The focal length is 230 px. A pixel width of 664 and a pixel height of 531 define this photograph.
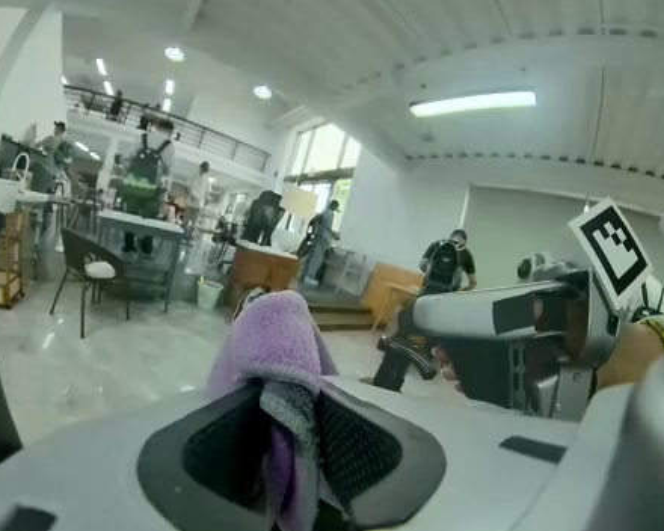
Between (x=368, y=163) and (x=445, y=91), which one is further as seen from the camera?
(x=368, y=163)

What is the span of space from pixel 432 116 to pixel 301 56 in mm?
1801

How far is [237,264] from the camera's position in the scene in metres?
2.221

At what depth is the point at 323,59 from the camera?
2.019 m

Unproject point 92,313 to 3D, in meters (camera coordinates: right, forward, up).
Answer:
(-1.779, 1.131, -0.379)

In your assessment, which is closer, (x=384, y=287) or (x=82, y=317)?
(x=82, y=317)

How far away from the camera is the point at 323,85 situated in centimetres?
249.0

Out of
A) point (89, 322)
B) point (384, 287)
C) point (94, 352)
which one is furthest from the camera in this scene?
point (384, 287)

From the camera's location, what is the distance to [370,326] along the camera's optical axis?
340.5 centimetres

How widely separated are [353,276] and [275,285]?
2114 mm

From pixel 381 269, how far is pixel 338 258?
85.1cm

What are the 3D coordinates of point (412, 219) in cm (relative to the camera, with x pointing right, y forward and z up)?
(141.4, 397.5, 78.9)

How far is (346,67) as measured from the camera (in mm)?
2101

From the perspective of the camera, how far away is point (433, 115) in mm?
2651

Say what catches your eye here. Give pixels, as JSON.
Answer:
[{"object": "bunched purple cloth", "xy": [272, 347]}]

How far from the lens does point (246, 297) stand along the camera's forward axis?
206.6cm

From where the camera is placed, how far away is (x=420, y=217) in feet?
12.806

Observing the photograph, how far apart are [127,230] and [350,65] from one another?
277.9 centimetres
